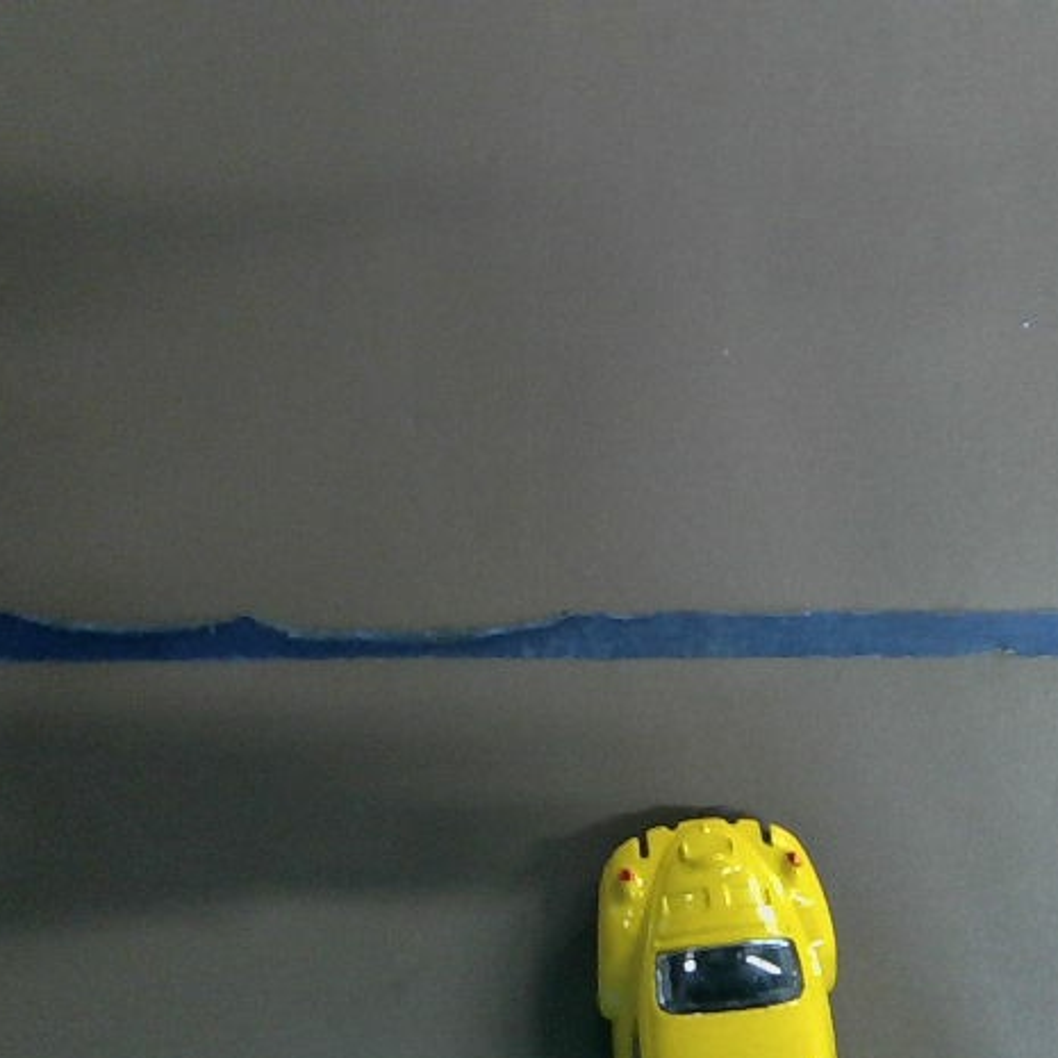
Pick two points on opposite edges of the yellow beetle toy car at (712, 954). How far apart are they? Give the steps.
True span ≈ 4.4 cm
Edges: (599, 954), (836, 954)
Apparent span = 836 - 599 = 237 px
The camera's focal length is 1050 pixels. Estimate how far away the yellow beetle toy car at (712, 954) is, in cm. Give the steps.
Distance = focal length · true span / apparent span = 1050 · 4.4 / 237 = 19.5 cm
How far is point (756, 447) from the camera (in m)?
0.22
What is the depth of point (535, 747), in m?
0.22
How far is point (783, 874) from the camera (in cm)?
20.0
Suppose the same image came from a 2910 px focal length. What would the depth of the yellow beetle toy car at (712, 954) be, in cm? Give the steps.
Distance = focal length · true span / apparent span = 2910 · 4.4 / 237 = 54.0 cm
